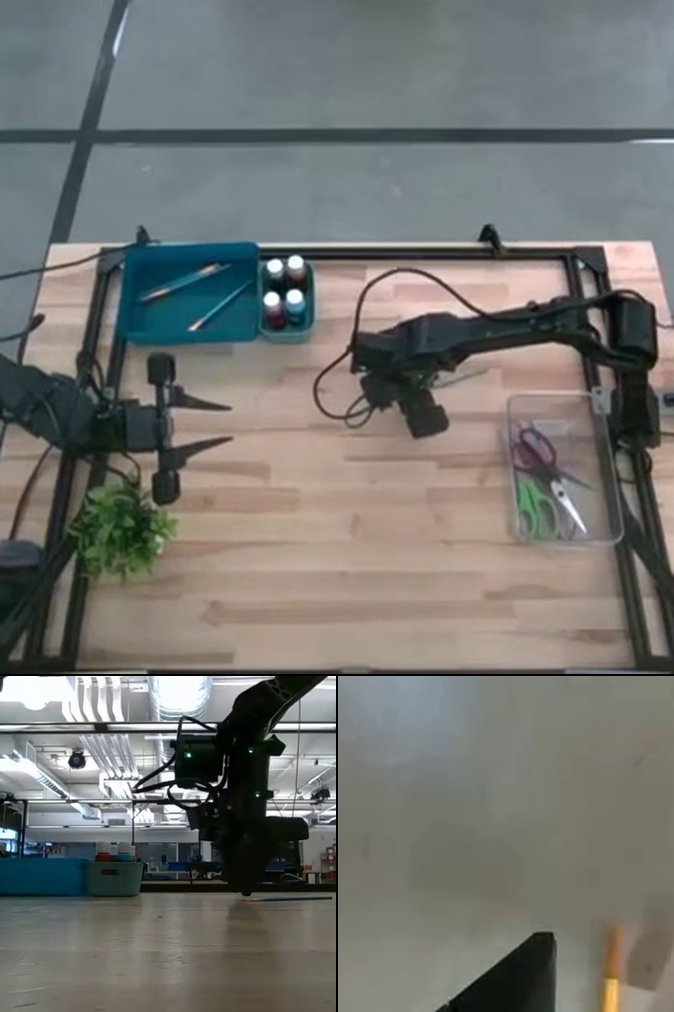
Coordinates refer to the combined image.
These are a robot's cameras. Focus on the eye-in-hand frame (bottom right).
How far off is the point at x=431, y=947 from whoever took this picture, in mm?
121 mm.
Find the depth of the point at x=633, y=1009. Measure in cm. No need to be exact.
12 cm.
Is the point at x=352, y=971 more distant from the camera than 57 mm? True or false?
True.
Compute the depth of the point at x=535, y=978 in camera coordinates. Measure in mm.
83 mm.
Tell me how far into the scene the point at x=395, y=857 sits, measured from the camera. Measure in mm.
116 mm.
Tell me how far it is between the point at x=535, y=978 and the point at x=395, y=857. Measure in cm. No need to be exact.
5 cm.
